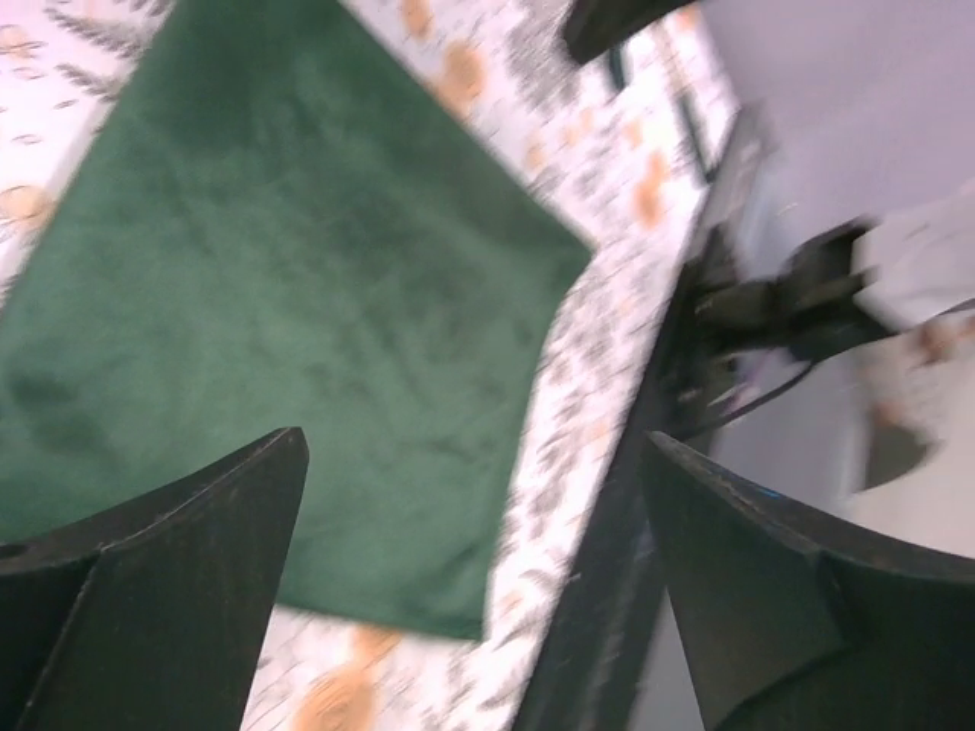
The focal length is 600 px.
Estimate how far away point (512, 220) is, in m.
0.354
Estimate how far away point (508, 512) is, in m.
0.337
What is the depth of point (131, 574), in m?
0.075
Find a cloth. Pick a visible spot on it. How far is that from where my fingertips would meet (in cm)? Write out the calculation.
Where the fingertips would meet: at (469, 443), depth: about 14.9 cm
Cloth: at (282, 244), depth: about 24.7 cm
Forward = object depth - fingertip depth = 24.7 - 14.9 = 9.8 cm
Right of the fingertips: about -7.9 cm
Down from the fingertips: about -7.0 cm
Distance = sqrt(forward^2 + right^2 + down^2) = sqrt(9.8^2 + (-7.9)^2 + (-7.0)^2) = 14.4 cm
